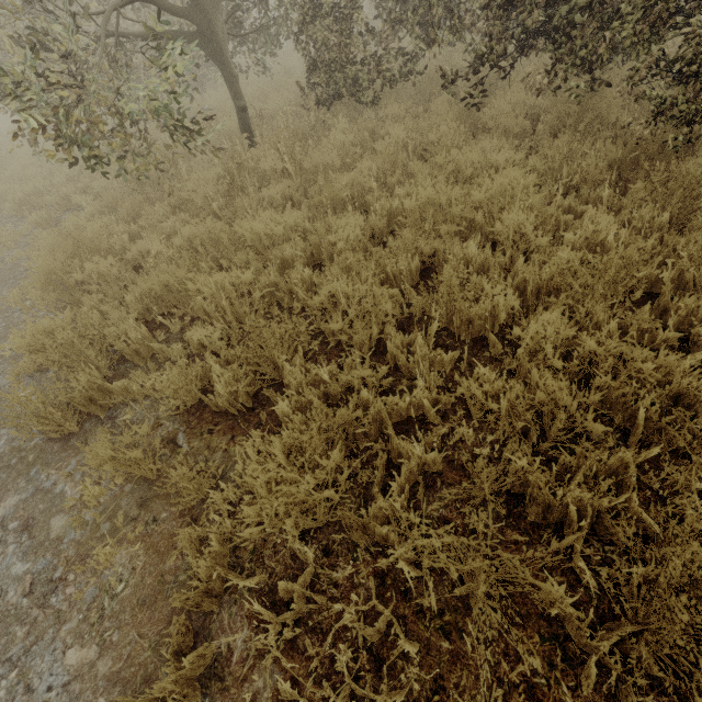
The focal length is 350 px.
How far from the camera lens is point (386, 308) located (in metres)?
2.80

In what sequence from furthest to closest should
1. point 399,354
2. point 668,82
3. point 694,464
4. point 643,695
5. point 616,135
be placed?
point 616,135, point 668,82, point 399,354, point 694,464, point 643,695

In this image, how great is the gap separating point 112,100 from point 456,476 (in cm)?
584

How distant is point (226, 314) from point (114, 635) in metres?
2.74

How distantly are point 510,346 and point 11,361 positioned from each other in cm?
546

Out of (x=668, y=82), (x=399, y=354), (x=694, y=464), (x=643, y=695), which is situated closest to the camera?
(x=643, y=695)

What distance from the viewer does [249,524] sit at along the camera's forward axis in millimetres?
2406

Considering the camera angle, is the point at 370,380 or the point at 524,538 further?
the point at 370,380

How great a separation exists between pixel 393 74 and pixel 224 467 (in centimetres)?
795

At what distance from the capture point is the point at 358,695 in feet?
5.70

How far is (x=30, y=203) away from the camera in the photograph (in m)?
8.51

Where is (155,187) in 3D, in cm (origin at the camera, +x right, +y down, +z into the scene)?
(-375, -314, 673)

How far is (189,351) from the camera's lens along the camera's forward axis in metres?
3.73

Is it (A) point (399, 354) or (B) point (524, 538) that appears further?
(A) point (399, 354)

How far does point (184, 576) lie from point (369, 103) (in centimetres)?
953

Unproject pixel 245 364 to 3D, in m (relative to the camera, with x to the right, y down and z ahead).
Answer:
(-0.86, 0.11, 2.85)

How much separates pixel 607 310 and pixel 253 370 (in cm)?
296

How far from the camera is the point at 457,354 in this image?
2922mm

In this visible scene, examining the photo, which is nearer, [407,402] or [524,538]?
[524,538]

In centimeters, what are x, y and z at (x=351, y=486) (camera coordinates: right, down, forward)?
(0, 95, 246)

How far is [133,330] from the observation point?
142 inches

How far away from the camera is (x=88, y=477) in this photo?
9.57 feet

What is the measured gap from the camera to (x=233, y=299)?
11.9 feet
